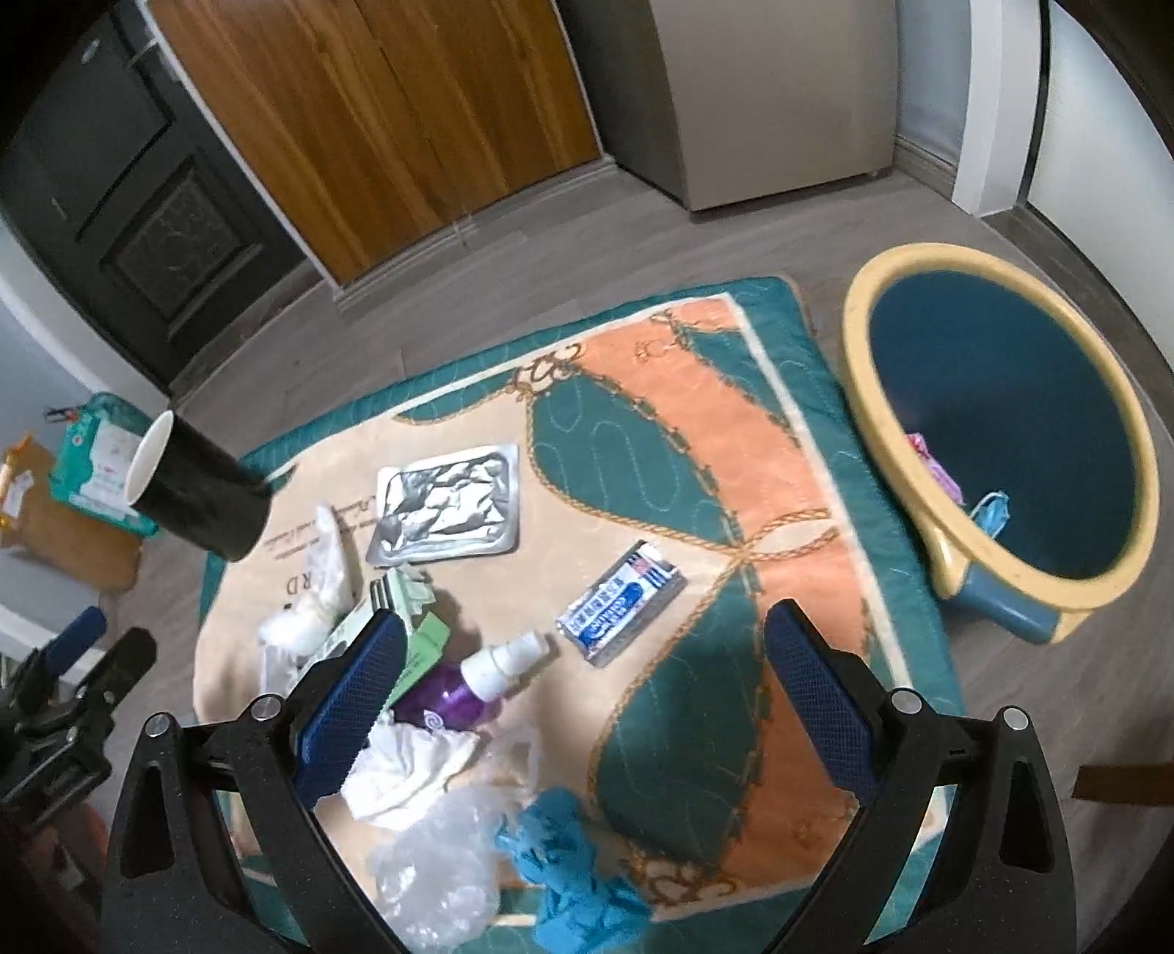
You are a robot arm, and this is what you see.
Estimate the blue-white sachet at (x=622, y=604)'s real width, not how big it looks in the image. Give it in cm.
Answer:
3.1 cm
How long is the blue-white sachet at (x=622, y=604) physically? Give it in cm.
Answer:
5.6 cm
Looking at this photo, what's the depth of the silver blister pack at (x=446, y=505)? Give it in cm.
Answer:
25.2 cm
So how far is the blue glove at (x=573, y=874) from the silver blister pack at (x=446, y=505)? Give it in cm.
Answer:
20.1 cm
depth of the purple spray bottle at (x=470, y=679)
Give it in cm.
Answer:
17.8 cm
Which lies at a shorter distance from the camera: the patterned mat at (x=661, y=441) or the blue glove at (x=573, y=874)?
Answer:
the blue glove
